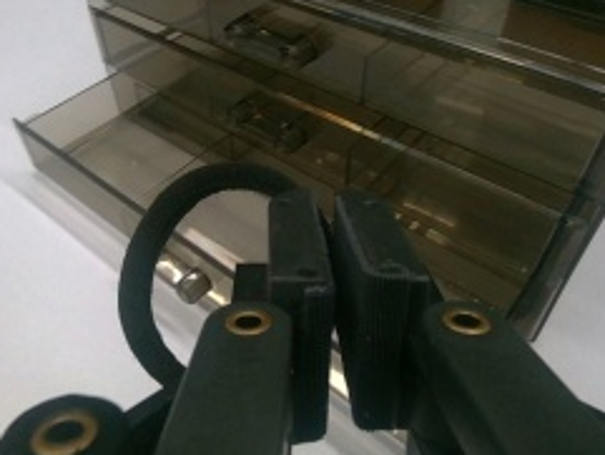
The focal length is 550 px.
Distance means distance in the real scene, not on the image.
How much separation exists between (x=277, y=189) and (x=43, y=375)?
0.140 metres

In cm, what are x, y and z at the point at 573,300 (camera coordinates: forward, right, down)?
(22.0, 10.4, 2.8)

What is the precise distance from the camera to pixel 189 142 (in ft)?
0.864

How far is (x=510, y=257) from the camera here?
0.182m

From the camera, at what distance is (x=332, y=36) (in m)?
0.174

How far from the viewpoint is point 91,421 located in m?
0.054

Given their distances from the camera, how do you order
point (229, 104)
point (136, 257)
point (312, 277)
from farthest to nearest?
point (229, 104), point (136, 257), point (312, 277)

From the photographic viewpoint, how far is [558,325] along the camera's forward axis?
0.695 feet

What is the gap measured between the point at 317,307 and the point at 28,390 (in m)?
0.158

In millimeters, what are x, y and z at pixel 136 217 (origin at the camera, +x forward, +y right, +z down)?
(209, -65, -4)

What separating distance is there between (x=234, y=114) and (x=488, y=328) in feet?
0.561

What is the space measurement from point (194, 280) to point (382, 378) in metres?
0.131

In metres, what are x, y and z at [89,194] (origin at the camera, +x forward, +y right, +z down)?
(0.230, -0.093, -0.014)

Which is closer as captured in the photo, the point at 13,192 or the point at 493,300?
the point at 493,300

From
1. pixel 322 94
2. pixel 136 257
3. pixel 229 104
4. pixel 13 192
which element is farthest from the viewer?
pixel 13 192

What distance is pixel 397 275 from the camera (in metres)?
0.069

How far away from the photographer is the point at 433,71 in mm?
161

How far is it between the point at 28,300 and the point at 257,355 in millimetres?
185

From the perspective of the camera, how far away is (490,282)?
19.5cm

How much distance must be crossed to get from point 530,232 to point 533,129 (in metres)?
0.035

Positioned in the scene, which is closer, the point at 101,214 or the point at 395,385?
the point at 395,385

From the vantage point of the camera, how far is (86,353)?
19.7 centimetres

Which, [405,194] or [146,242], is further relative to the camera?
[405,194]
